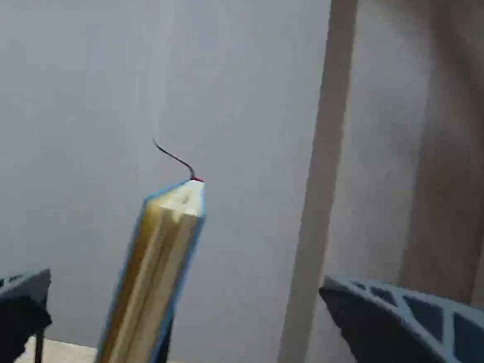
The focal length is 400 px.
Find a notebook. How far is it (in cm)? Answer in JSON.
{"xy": [168, 227], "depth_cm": 18.8}
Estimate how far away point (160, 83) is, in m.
1.473
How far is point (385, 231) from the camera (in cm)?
147.4
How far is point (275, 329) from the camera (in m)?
1.293
